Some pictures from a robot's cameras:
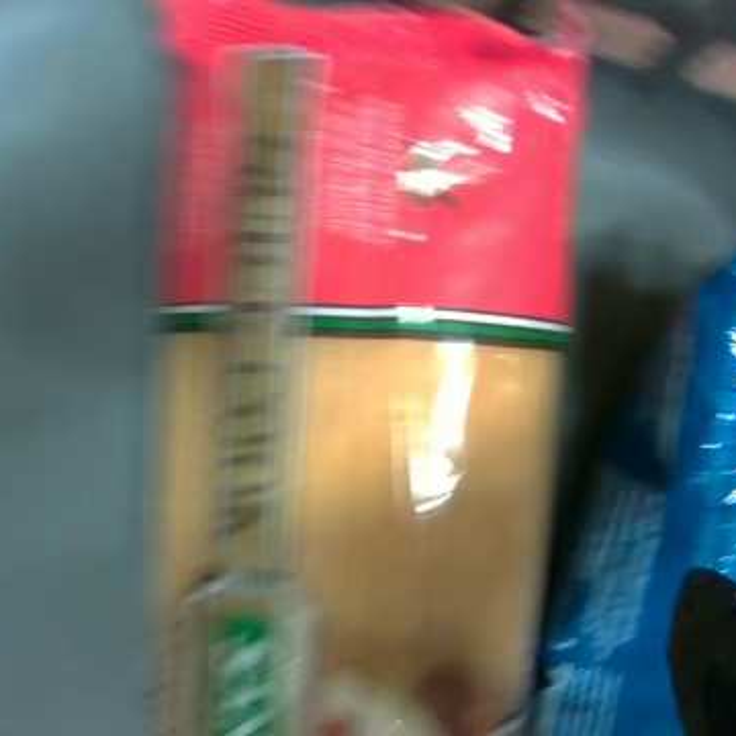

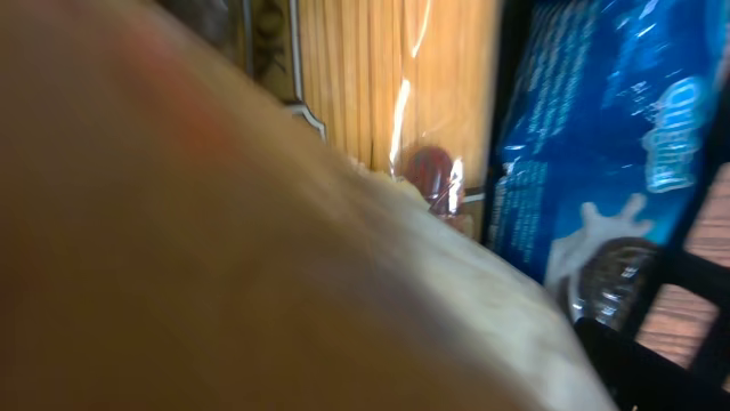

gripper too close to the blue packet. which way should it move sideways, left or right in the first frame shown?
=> left
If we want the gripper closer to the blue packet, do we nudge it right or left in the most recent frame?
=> right
